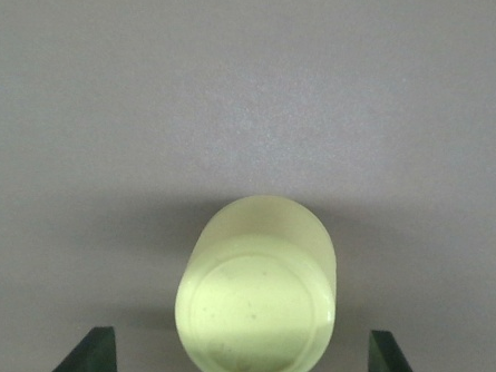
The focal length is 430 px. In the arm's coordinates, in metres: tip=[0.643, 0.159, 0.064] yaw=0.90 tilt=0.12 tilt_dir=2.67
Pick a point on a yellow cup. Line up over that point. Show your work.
Yellow cup: pixel (255, 302)
Spot straight below the gripper: (246, 341)
Offset right in the picture: about 0.005 m
Offset up in the picture: about 0.019 m
Picture right, in the arm's axes = (cos(yaw), sin(yaw)) = (cos(0.90), sin(0.90)) = (0.622, 0.783)
Picture up, in the arm's axes = (-sin(yaw), cos(yaw)) = (-0.783, 0.622)
Move = offset right * picture right + offset up * picture up = 0.005 * (0.622, 0.783) + 0.019 * (-0.783, 0.622) = (-0.012, 0.016) m
New position = tip + move = (0.643, 0.159) + (-0.012, 0.016) = (0.631, 0.175) m
Length of the move = sqrt((-0.012)^2 + 0.016^2) = 0.02000 m
Lined up to begin with (within 0.02 m)? 0.02000 >= 0.02, so no
